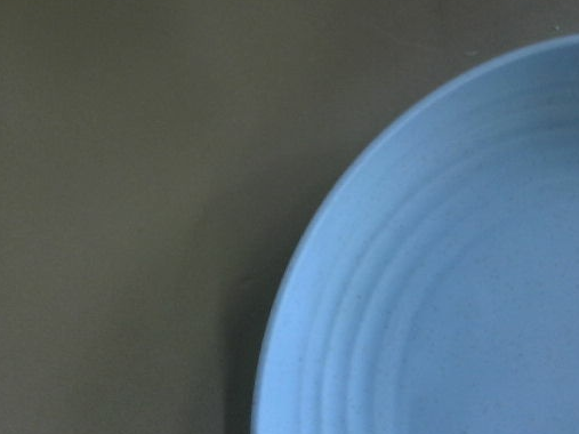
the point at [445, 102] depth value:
15.3 cm
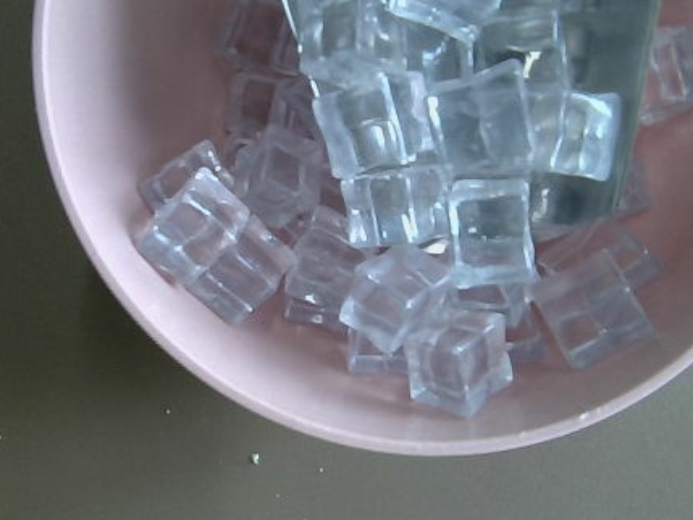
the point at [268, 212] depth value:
22.9 cm
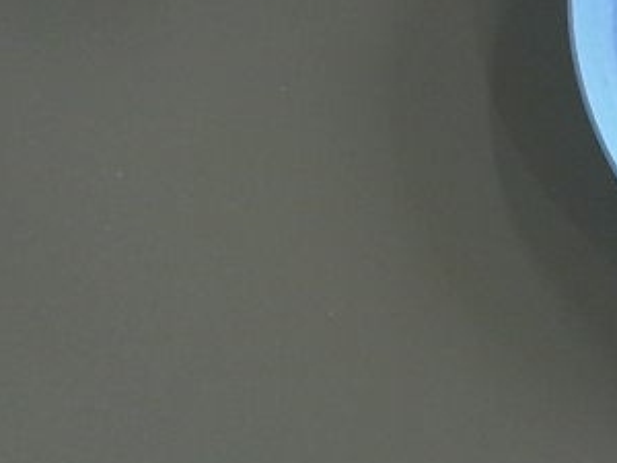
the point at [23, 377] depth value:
33.6 cm
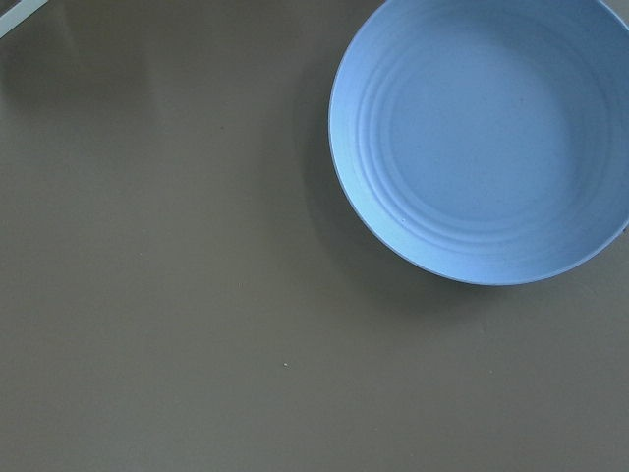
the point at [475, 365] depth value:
33.2 cm
